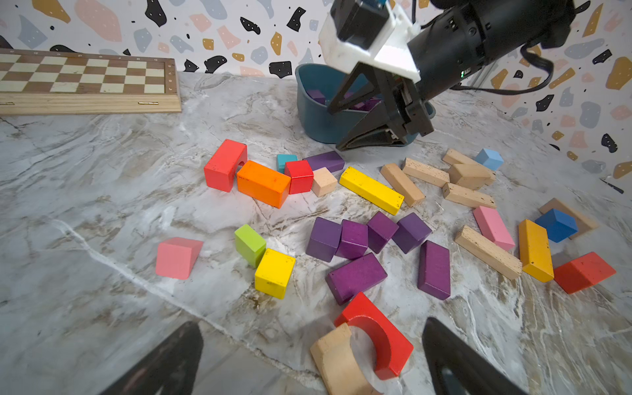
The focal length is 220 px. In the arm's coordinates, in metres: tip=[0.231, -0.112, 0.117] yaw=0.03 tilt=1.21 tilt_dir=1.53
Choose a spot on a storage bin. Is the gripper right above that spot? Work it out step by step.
Storage bin: at (314, 117)
Where the gripper would land: (284, 372)
Error right in the image ~ 0.016 m
Error up in the image ~ 0.301 m
Image right, in the arm's axes = (cos(yaw), sin(yaw)) = (cos(0.03), sin(0.03)) = (1.000, 0.030)
Image up, in the arm's axes = (-sin(yaw), cos(yaw)) = (-0.030, 1.000)
Move = error right * image right + error up * image up = 0.016 * (1.000, 0.030) + 0.301 * (-0.030, 1.000) = (0.007, 0.301) m
Target = tip + move = (0.231, -0.112) + (0.007, 0.301) = (0.238, 0.189) m
Distance to move = sqrt(0.007**2 + 0.301**2) = 0.301 m
Lined up (within 0.02 m)? 0.301 >= 0.02, so no
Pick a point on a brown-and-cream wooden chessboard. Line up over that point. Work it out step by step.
Brown-and-cream wooden chessboard: at (85, 79)
Where the gripper would land: (284, 372)
Error right in the image ~ -0.312 m
Error up in the image ~ 0.307 m
Image right, in the arm's axes = (cos(yaw), sin(yaw)) = (cos(0.03), sin(0.03)) = (1.000, 0.030)
Image up, in the arm's axes = (-sin(yaw), cos(yaw)) = (-0.030, 1.000)
Move = error right * image right + error up * image up = -0.312 * (1.000, 0.030) + 0.307 * (-0.030, 1.000) = (-0.321, 0.298) m
Target = tip + move = (0.231, -0.112) + (-0.321, 0.298) = (-0.090, 0.186) m
Distance to move = sqrt((-0.321)**2 + 0.298**2) = 0.438 m
Already lined up (within 0.02 m)? 0.438 >= 0.02, so no
